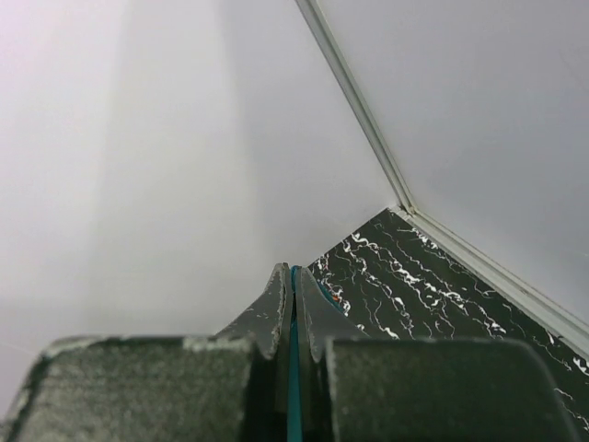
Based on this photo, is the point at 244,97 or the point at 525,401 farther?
the point at 244,97

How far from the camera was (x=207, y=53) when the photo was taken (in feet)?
2.265

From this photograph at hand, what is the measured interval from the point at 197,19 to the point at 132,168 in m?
0.314

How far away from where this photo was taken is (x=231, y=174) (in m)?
0.817

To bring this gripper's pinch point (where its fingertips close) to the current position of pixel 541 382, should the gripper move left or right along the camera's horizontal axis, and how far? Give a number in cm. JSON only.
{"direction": "right", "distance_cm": 2.4}

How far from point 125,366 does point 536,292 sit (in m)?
0.756

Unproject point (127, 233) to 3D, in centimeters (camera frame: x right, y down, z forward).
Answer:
(-38.0, 1.9, 79.8)

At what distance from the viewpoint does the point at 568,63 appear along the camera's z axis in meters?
0.329

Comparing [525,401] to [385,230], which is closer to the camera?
[525,401]

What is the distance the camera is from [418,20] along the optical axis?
47.3 cm

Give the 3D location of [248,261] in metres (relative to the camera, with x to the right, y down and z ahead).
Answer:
(-0.128, 0.096, 0.940)

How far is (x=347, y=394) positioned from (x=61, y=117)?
79.2 centimetres

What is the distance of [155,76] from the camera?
67.7 centimetres

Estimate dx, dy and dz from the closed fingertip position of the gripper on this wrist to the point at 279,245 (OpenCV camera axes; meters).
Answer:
(-0.048, 0.034, 0.798)

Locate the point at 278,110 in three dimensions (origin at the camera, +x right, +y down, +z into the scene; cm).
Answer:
(-4.3, -24.9, 78.7)

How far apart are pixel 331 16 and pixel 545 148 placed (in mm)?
460

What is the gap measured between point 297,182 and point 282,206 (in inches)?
2.81

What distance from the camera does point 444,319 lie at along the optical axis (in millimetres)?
689

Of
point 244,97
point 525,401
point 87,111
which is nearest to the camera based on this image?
point 525,401

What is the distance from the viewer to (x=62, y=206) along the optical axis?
0.727 meters

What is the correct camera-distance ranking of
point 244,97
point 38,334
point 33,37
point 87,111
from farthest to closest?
point 38,334 > point 244,97 > point 87,111 > point 33,37

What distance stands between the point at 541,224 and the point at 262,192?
0.563m

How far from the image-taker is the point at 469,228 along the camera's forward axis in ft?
2.425

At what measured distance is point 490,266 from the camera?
71.7 cm

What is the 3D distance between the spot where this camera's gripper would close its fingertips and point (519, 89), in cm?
39.0

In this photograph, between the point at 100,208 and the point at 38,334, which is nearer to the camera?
the point at 100,208

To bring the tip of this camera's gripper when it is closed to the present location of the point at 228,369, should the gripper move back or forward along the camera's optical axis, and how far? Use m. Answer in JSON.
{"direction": "back", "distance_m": 0.116}
